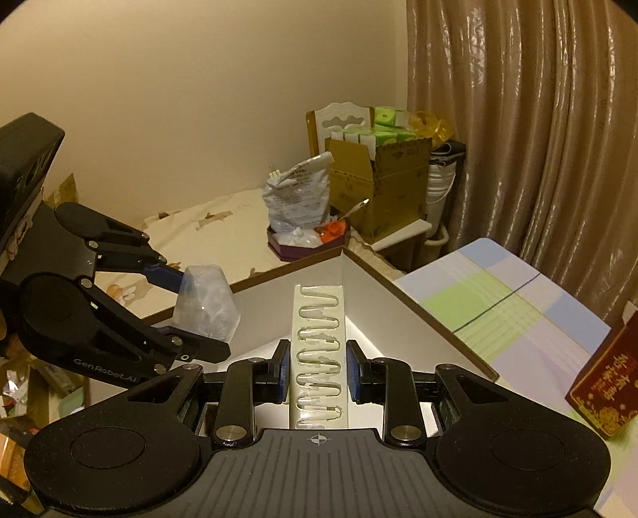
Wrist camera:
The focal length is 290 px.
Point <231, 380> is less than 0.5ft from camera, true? Yes
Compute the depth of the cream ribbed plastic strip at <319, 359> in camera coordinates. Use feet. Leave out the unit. 0.4
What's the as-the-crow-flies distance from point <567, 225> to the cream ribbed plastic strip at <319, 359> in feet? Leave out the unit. 4.8
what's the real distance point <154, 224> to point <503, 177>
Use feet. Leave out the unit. 5.8
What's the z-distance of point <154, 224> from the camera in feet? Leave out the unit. 4.3
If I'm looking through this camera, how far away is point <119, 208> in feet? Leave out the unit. 4.1
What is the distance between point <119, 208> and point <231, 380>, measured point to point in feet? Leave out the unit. 5.2
